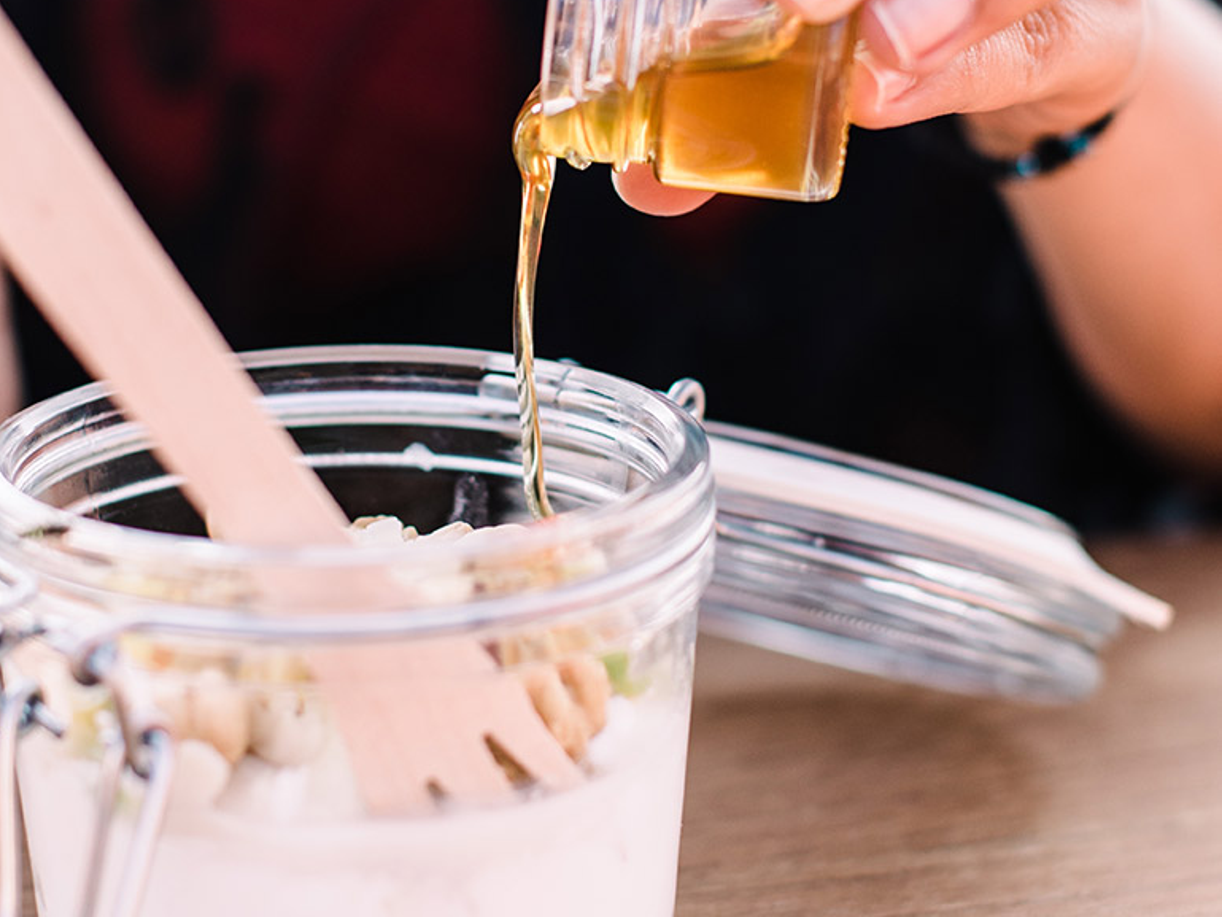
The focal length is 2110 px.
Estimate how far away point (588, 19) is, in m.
0.267
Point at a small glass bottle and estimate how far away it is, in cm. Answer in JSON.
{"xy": [685, 59], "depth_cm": 26.4}
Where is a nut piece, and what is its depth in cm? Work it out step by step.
Position in the image: (208, 712)
Edge pixels: (167, 687), (248, 739)
Span in pixels = sqrt((248 - 167)**2 + (739 - 687)**2) = 96 px
Physical span ~ 1.1 cm
Distance from the camera = focal length * physical span / span in pixels = 2110 * 1.1 / 96 = 24.2 cm
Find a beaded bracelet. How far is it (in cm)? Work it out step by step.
Position in the image: (1038, 153)
Edge pixels: (974, 169), (1114, 118)
Span in pixels = sqrt((1114 - 974)**2 + (169 - 118)**2) = 149 px
Physical span ~ 3.0 cm
Distance from the camera = focal length * physical span / span in pixels = 2110 * 3.0 / 149 = 42.5 cm
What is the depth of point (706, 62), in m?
0.264
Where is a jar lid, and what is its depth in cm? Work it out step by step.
Position in the image: (904, 572)
Edge pixels: (717, 518), (1162, 626)
Span in pixels = sqrt((1162 - 717)**2 + (626 - 518)**2) = 458 px
Physical span ~ 7.3 cm
Distance from the camera = focal length * physical span / span in pixels = 2110 * 7.3 / 458 = 33.6 cm
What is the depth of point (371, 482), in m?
0.313
